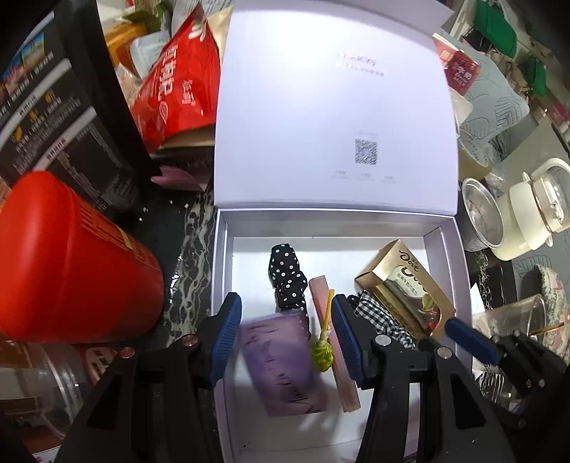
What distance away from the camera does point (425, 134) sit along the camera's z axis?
14.6cm

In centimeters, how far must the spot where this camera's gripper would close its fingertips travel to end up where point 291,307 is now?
3.8

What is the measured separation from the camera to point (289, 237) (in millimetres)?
202

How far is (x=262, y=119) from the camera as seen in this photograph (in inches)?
5.39

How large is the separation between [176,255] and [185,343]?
145 millimetres

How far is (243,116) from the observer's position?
0.14m

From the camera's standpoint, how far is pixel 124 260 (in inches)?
4.64

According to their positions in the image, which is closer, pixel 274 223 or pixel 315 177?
pixel 315 177

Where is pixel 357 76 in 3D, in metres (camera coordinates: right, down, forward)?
(0.059, -0.132, 0.132)

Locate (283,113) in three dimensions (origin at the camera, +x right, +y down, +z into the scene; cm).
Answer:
(0.0, -9.1, 13.7)

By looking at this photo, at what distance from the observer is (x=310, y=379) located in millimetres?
123

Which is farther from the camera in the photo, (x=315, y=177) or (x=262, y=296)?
(x=262, y=296)

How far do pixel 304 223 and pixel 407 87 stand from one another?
0.16 metres

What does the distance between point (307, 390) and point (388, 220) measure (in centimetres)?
15.1

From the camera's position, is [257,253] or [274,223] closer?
[274,223]

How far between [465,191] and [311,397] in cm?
26.5

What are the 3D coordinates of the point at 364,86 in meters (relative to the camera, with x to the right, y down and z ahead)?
(0.064, -0.124, 0.135)

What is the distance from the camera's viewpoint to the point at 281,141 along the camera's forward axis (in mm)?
142

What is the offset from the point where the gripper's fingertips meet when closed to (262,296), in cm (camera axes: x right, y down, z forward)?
(-1.8, 1.3, 5.5)

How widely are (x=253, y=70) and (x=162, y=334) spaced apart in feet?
0.78

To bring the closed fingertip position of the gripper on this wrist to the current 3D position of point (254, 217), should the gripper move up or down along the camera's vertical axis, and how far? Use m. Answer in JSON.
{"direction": "up", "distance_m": 0.053}

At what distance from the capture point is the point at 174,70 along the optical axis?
0.423 ft

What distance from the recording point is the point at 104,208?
0.472 feet

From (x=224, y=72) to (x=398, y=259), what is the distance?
205mm

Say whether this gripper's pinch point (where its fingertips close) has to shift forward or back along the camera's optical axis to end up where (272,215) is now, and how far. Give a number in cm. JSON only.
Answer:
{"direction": "forward", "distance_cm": 3.2}
